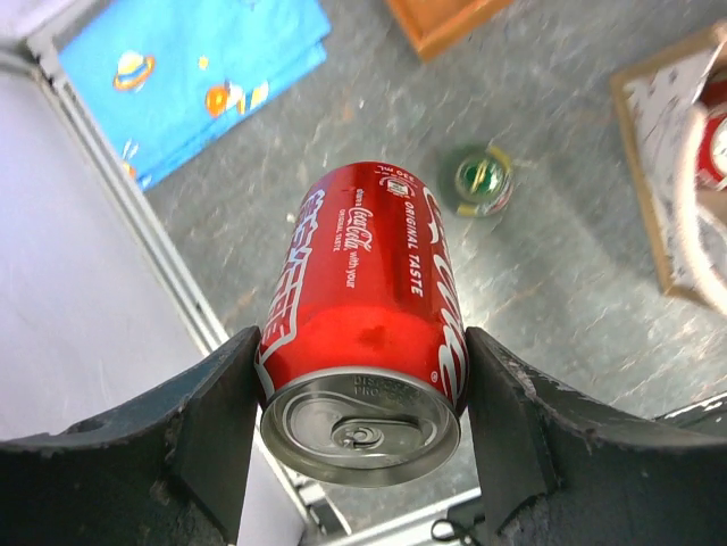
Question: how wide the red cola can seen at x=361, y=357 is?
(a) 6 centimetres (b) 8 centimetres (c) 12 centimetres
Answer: (a) 6 centimetres

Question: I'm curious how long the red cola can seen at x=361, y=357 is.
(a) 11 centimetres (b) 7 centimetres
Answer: (a) 11 centimetres

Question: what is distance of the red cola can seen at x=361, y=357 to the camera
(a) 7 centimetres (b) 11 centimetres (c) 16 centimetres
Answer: (b) 11 centimetres

